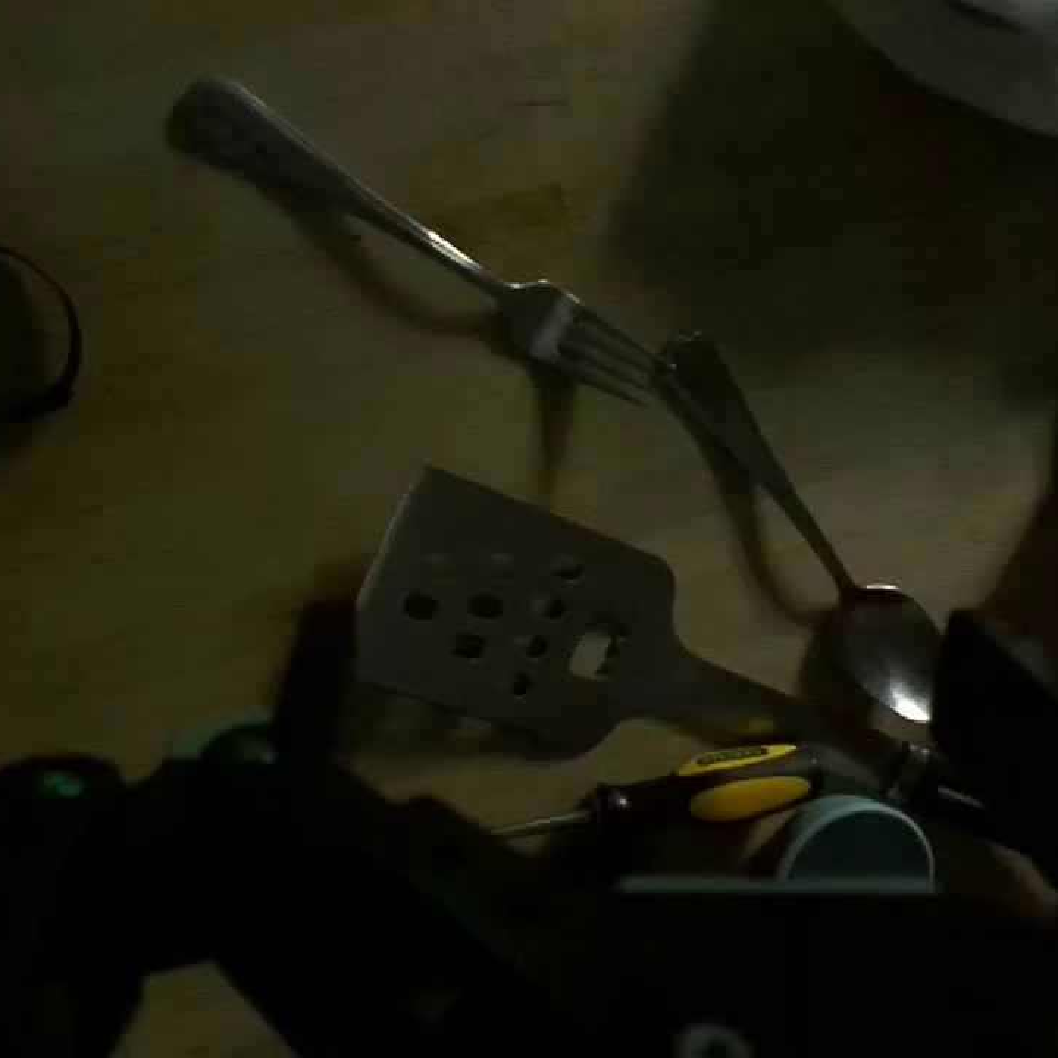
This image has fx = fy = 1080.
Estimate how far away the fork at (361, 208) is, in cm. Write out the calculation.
Real span ≈ 19.7 cm
Opposite edges: (183, 96), (651, 390)
Apparent span = sqrt((651 - 183)^2 + (390 - 96)^2) = 553 px
Depth = focal length * real span / apparent span = 1080 * 19.7 / 553 = 38.5 cm
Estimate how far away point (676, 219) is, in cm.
40.2
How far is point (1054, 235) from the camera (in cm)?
42.8
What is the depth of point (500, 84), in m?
0.382
